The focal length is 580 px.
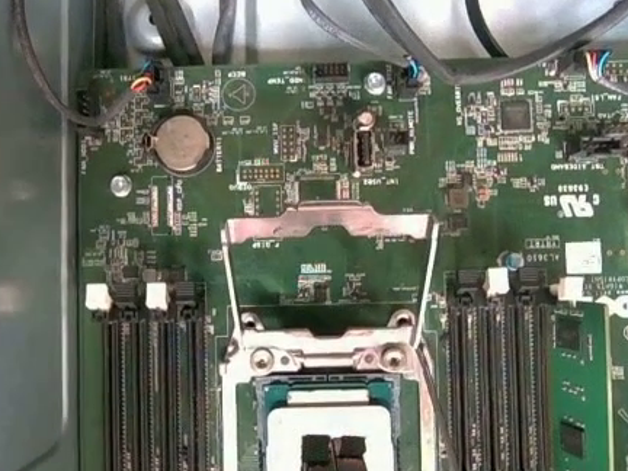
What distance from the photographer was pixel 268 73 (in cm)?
21.4

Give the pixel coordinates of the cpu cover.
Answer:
(329, 226)

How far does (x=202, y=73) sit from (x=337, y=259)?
0.085 metres

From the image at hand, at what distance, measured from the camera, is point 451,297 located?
0.683 feet

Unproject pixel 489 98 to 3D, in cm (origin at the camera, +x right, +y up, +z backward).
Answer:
(6.5, 5.1, -21.4)

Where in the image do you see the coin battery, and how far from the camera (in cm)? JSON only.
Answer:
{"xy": [183, 144], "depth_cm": 20.6}

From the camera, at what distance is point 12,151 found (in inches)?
6.67

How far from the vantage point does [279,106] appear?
0.213 meters

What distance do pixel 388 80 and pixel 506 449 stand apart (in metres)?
0.140

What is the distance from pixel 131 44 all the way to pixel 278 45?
0.059m

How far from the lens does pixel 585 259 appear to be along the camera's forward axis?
0.211 metres

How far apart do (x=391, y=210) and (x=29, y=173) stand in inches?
4.84

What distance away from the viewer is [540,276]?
20.6 cm

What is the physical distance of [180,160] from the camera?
0.674ft

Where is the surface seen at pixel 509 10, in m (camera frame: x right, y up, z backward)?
(0.077, 0.089, -0.229)

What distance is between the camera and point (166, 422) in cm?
20.5
